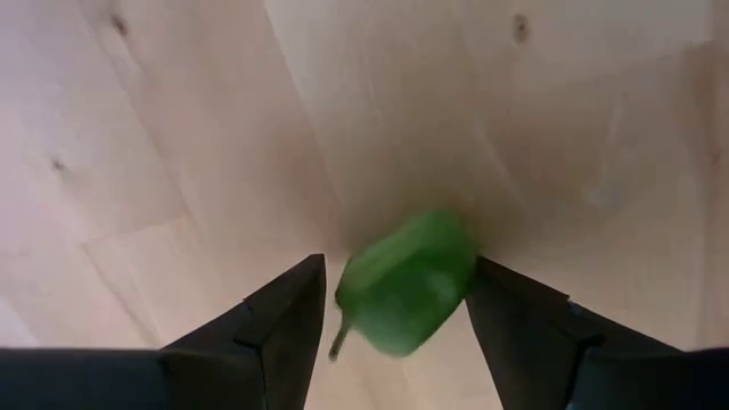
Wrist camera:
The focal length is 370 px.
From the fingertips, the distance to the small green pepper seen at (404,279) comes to 17 mm.
